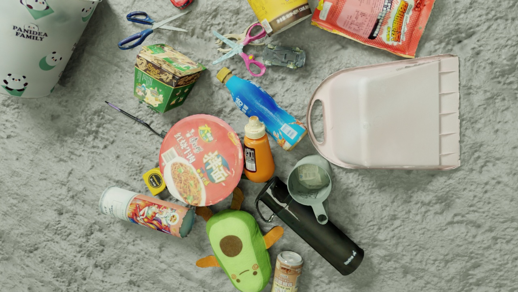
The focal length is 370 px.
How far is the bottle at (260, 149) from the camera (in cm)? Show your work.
Edges: (256, 116), (258, 183)
Actual size ≈ 13.6 cm
Apparent size = sqrt((258 - 256)^2 + (183 - 116)^2) = 67 px
Distance from the camera = focal length * actual size / apparent size = 370 * 13.6 / 67 = 75.1 cm
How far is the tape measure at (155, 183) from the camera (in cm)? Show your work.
Edges: (149, 170), (161, 191)
Actual size ≈ 5.8 cm
Apparent size = sqrt((161 - 149)^2 + (191 - 170)^2) = 24 px
Distance from the camera = focal length * actual size / apparent size = 370 * 5.8 / 24 = 89.4 cm
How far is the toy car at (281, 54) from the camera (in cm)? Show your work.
Edges: (262, 53), (305, 58)
Actual size ≈ 8.8 cm
Apparent size = sqrt((305 - 262)^2 + (58 - 53)^2) = 43 px
Distance from the camera = focal length * actual size / apparent size = 370 * 8.8 / 43 = 75.7 cm
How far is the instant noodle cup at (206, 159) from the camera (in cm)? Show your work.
Edges: (200, 114), (200, 206)
Actual size ≈ 19.9 cm
Apparent size = 206 - 114 = 92 px
Distance from the camera = focal length * actual size / apparent size = 370 * 19.9 / 92 = 80.0 cm
